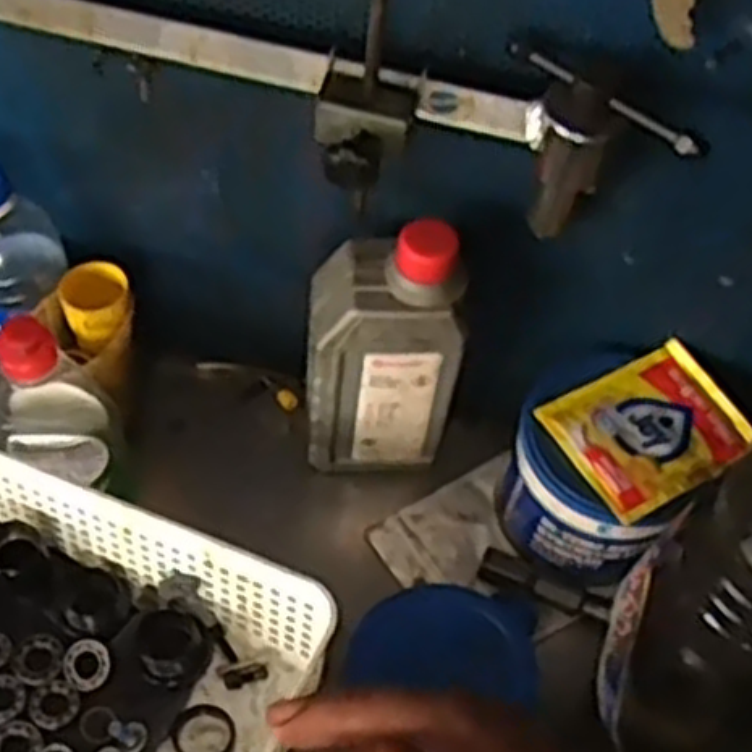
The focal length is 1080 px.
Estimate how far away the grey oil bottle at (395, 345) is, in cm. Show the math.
Opposite edges: (417, 218), (411, 467)
Physical span ≈ 14.0 cm
Apparent span = √((417 - 411)² + (467 - 218)²) = 249 px
Depth = focal length × physical span / apparent span = 1080 × 14.0 / 249 = 60.7 cm
